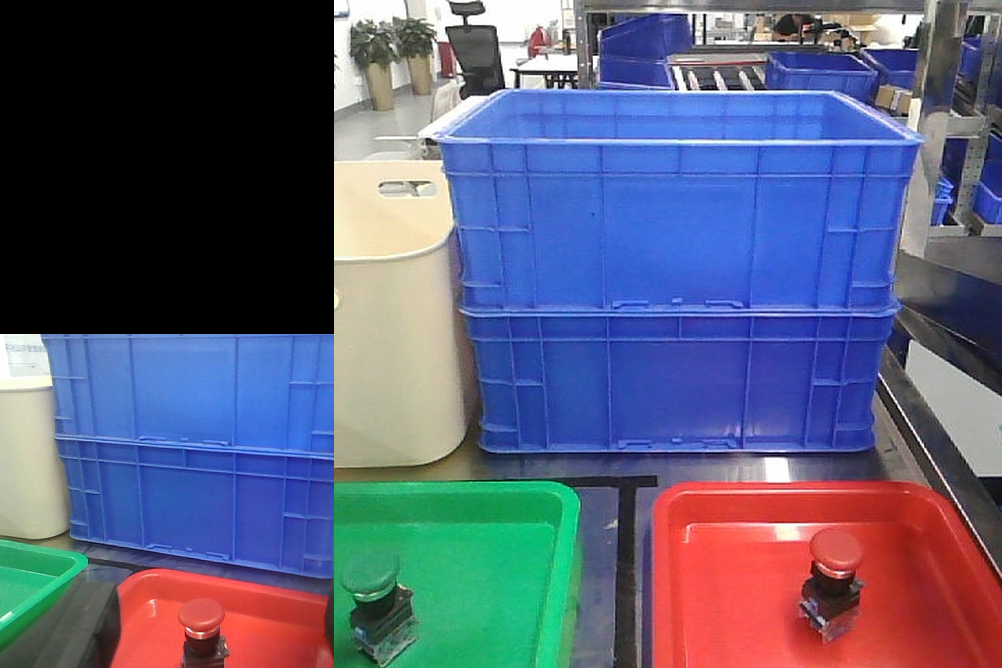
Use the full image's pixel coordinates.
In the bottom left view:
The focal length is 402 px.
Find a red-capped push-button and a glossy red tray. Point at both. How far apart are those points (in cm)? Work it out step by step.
Red-capped push-button: pixel (203, 649), depth ≈ 32.2 cm
Glossy red tray: pixel (275, 601), depth ≈ 42.9 cm
Offset across the image ≈ 7.2 cm
Depth offset = 42.9 - 32.2 = 10.7 cm
Straight-line distance = √(offset across the image² + depth offset²) = √(7.2² + 10.7²) = 12.9 cm
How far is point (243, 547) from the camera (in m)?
0.538
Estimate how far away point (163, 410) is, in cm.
51.1
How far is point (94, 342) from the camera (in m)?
0.509
